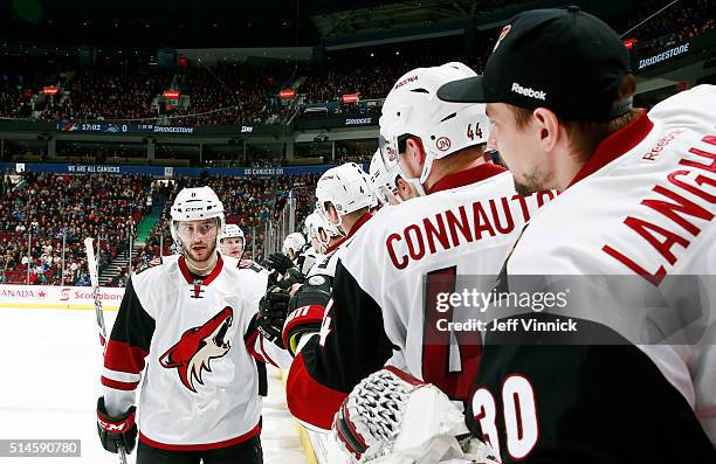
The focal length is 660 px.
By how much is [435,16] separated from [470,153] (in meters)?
25.1

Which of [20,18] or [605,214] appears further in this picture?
[20,18]

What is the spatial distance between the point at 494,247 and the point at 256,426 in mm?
1765

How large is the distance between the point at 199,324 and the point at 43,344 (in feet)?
20.3

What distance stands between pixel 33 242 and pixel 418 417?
15709 millimetres

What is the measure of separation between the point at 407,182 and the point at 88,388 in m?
5.20

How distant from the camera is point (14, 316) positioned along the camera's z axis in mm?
9859

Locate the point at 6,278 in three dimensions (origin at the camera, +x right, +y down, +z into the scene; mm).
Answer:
(-6462, 860, 12133)

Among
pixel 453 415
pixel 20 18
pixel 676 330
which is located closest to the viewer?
pixel 676 330

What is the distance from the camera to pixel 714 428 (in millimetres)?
667

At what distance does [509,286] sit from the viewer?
0.68m

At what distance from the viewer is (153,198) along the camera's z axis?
21984 millimetres

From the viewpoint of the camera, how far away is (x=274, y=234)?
890 cm

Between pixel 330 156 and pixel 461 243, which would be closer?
pixel 461 243

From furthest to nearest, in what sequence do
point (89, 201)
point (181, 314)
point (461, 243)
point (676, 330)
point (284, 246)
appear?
point (89, 201) > point (284, 246) > point (181, 314) > point (461, 243) > point (676, 330)

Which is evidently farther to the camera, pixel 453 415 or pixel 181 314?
pixel 181 314

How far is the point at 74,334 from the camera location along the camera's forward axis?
8.56 m

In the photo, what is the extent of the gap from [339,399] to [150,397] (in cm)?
152

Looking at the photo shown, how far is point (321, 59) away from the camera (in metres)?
25.9

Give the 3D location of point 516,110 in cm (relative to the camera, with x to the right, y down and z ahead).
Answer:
(20, -16, 85)

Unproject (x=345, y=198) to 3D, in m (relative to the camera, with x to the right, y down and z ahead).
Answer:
(-0.05, -0.13, 2.50)

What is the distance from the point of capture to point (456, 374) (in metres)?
1.23

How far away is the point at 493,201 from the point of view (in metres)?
1.21
